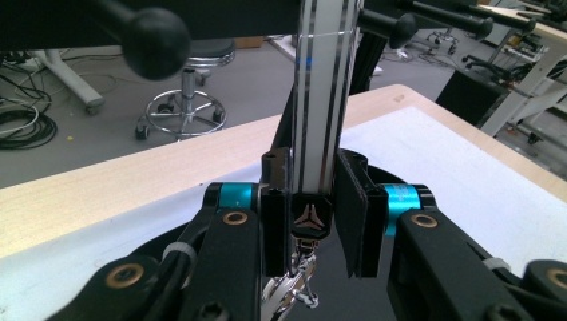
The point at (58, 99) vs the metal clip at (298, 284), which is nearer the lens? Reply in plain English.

That would be the metal clip at (298, 284).

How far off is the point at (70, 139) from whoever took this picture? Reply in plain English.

The point at (70, 139) sits about 1.17 m away.

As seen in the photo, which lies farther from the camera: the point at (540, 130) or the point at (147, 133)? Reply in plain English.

The point at (540, 130) lies farther out.

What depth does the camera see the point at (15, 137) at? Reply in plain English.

About 1.11 m from the camera.

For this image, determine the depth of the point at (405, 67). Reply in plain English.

2.74 m, roughly.

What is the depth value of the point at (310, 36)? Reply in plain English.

Approximately 0.07 m.

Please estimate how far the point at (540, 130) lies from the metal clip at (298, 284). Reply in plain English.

It comes to 2.60 m.

